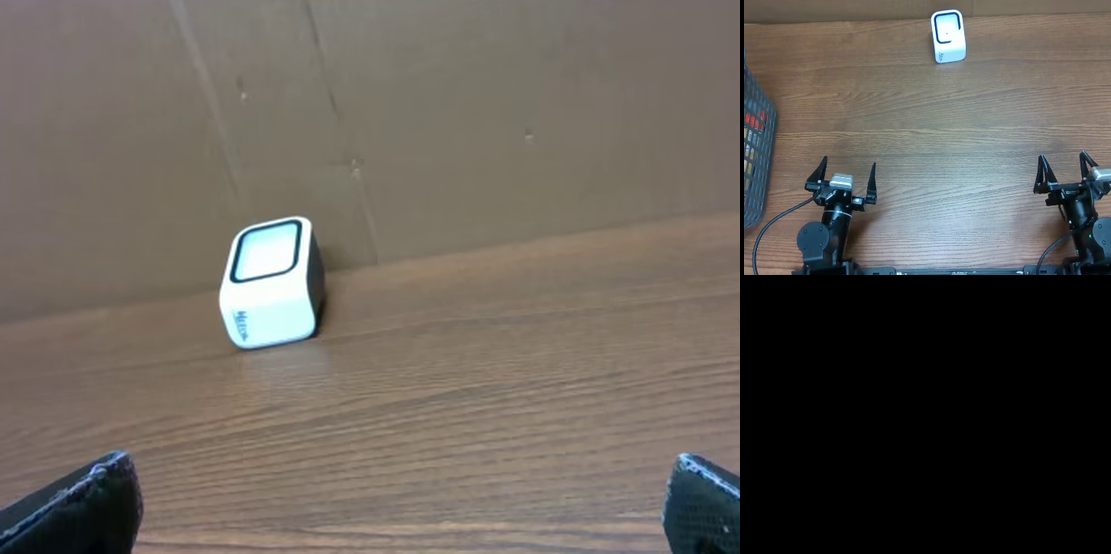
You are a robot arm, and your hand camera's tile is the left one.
measured depth of the scanner @ [272, 281] = 0.533 m
closest to lens, the point at [146, 251] or the point at [458, 322] = the point at [458, 322]
the point at [736, 469] distance to camera = 0.282 m
farther item, the point at [354, 383] vs the point at [248, 168] = the point at [248, 168]
camera range to the point at [354, 174] = 0.632 m
